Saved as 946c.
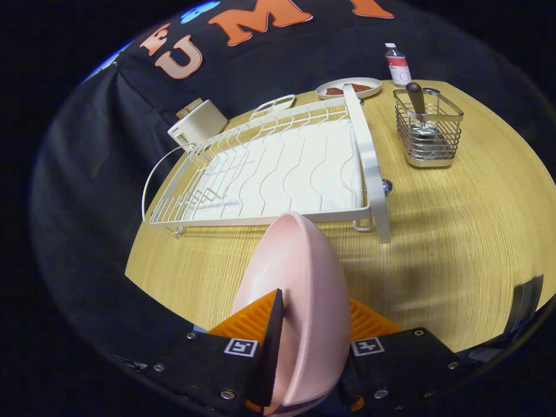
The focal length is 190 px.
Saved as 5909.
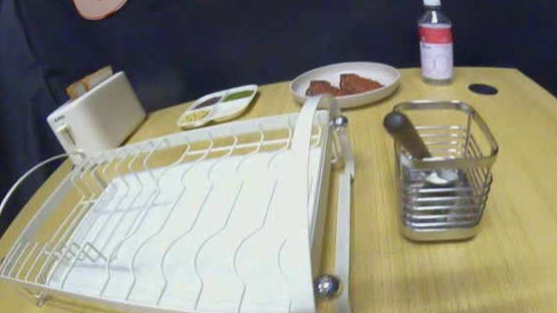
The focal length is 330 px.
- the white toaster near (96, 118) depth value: 56.4 centimetres
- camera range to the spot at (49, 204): 34.8 centimetres
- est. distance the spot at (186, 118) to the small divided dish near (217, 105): 6.5 centimetres
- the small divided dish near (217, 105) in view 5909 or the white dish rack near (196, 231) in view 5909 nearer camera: the white dish rack
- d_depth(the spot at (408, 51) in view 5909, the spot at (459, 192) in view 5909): 42.3 centimetres
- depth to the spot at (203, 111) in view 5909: 61.9 centimetres
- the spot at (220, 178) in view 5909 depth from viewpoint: 38.1 centimetres
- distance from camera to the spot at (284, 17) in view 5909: 65.5 centimetres
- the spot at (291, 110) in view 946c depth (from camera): 29.6 centimetres
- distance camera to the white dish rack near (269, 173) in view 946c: 31.3 centimetres
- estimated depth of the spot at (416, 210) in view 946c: 16.8 centimetres
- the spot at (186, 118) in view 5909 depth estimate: 61.7 centimetres
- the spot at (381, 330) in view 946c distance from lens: 6.7 centimetres
